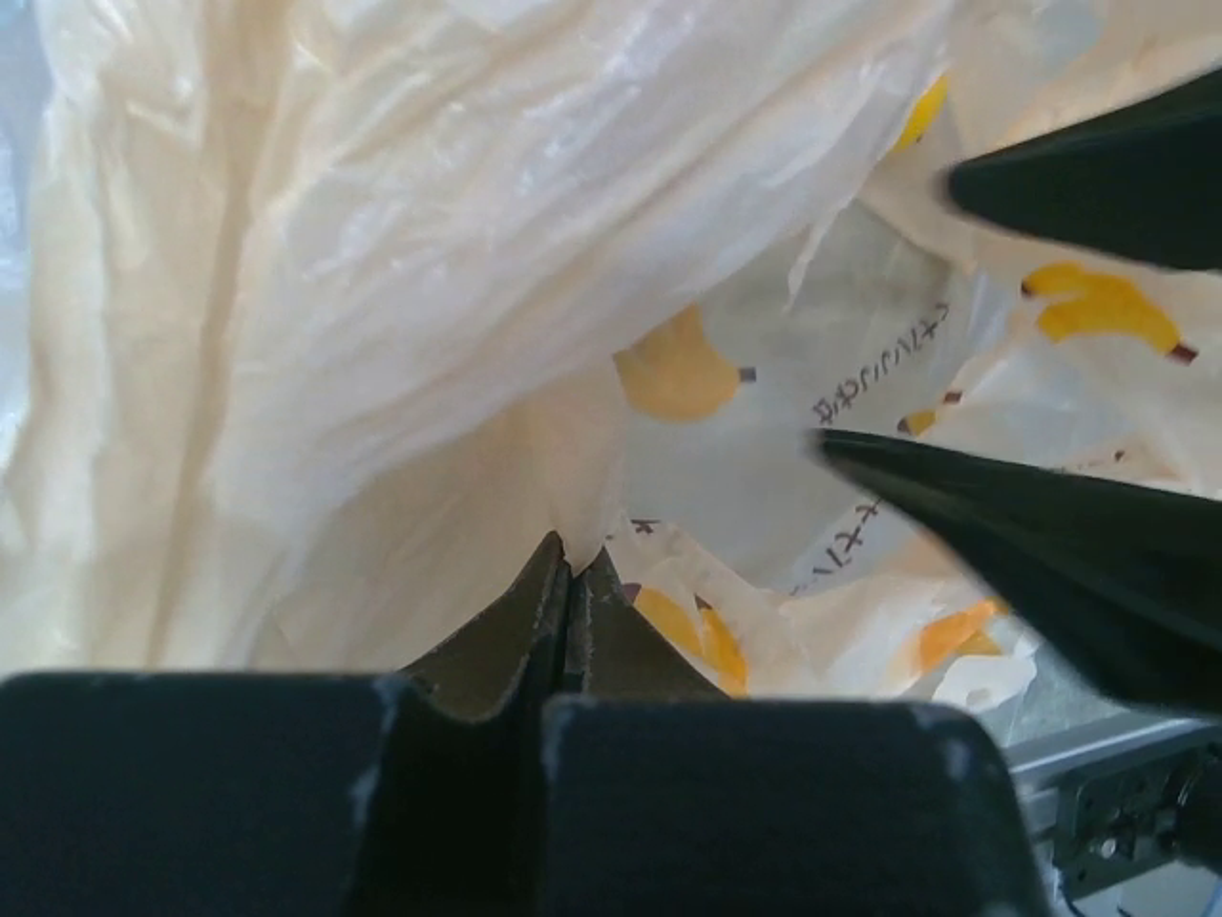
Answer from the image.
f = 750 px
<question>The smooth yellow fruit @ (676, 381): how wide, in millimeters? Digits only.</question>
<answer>37</answer>
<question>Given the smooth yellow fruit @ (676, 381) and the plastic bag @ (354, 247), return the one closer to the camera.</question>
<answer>plastic bag</answer>
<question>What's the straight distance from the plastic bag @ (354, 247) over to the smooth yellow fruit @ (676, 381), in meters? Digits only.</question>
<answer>0.12</answer>
